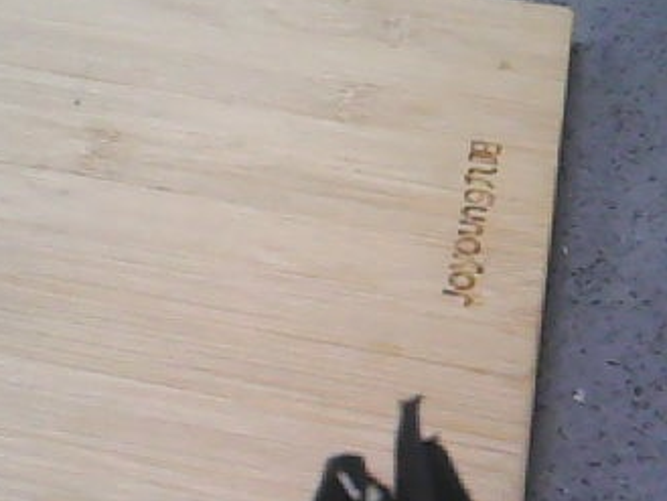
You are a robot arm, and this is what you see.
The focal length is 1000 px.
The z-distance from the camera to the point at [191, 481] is 0.24 m.
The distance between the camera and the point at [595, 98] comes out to 0.37 m.
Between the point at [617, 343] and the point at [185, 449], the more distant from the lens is the point at [617, 343].
